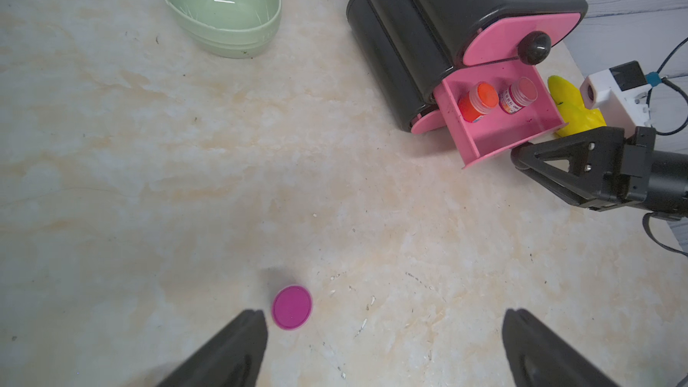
How far left/right must the TCP travel to sit in line with the magenta can at 517,96?
17.0 centimeters right
Robot self-check: advance 10 centimeters in gripper direction; still short of the magenta can at 517,96?
yes
If I want the jaws centered on the magenta can at 517,96 vertically in the wrist view, how far up or down do I go?
2.1 centimeters up
